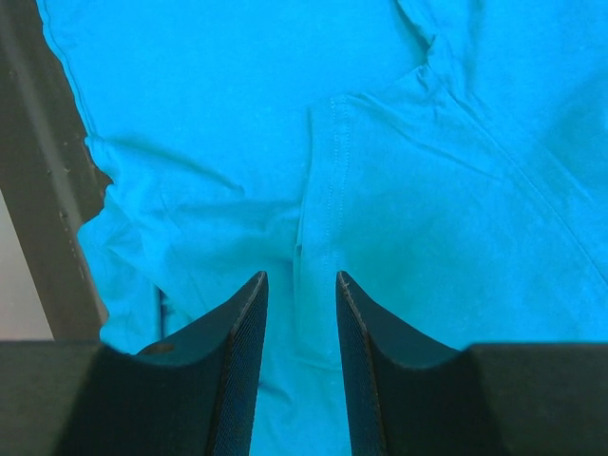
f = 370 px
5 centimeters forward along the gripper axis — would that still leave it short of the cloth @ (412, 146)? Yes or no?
Yes.
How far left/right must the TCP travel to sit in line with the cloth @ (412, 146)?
For the cloth @ (412, 146): 2.4 inches right.
